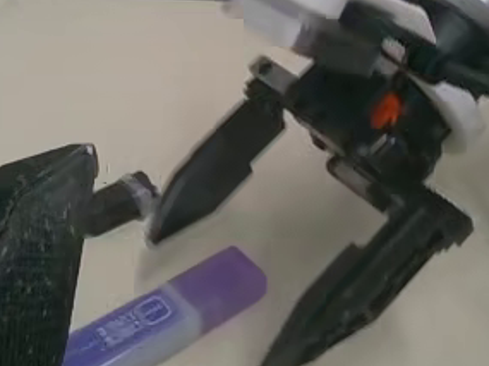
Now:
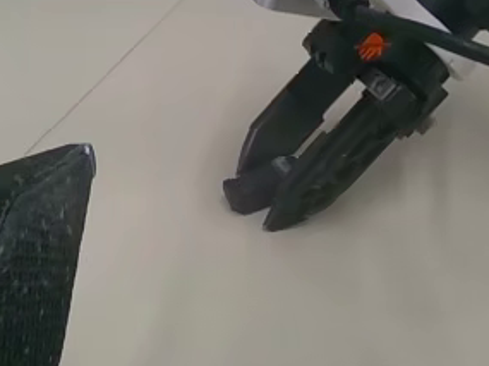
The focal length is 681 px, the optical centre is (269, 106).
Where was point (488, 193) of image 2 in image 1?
hidden
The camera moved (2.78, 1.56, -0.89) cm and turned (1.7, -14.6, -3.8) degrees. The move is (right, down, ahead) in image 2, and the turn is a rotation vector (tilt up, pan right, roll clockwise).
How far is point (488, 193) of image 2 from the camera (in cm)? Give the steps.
In image 1: hidden, so can't triangulate
Depth by eye ≈ 31.6 cm
